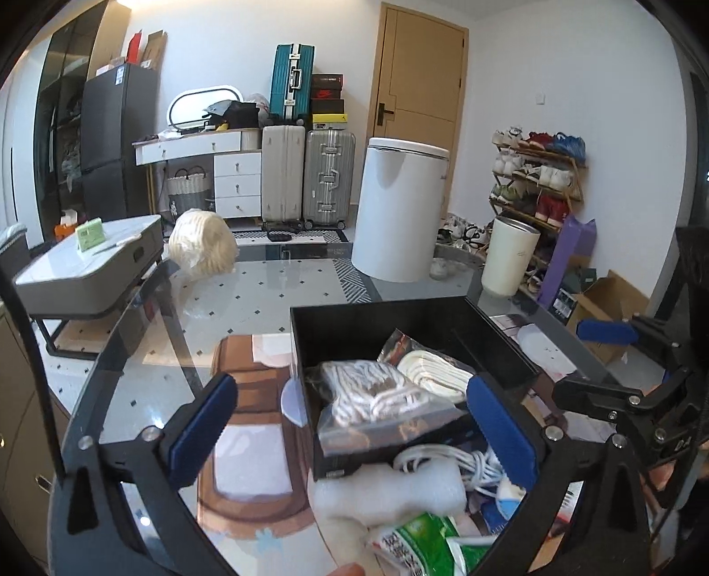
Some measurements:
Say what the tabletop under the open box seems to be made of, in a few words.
Clear glass
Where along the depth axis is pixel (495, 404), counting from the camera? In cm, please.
8.1 centimetres.
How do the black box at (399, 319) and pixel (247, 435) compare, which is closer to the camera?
Pixel (247, 435).
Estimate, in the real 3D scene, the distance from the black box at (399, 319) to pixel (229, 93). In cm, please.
231.6 centimetres.
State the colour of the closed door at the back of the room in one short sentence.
The door is light brown.
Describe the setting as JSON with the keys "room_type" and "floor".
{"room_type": "indoor living space in a home", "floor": "white tiles with small dark diamond shapes"}
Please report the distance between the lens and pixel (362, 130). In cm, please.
211.4 centimetres.
